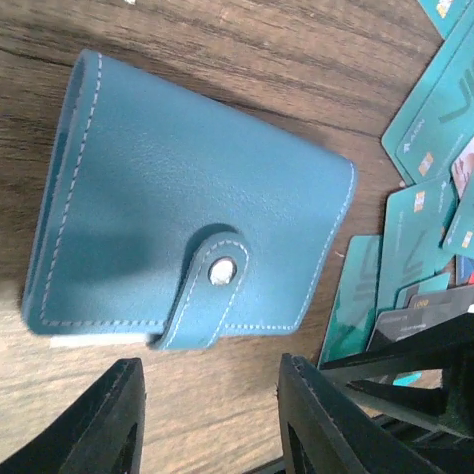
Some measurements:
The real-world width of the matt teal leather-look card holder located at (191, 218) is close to 7.1 centimeters.
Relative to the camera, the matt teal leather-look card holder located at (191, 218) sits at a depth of 11.4 centimeters.
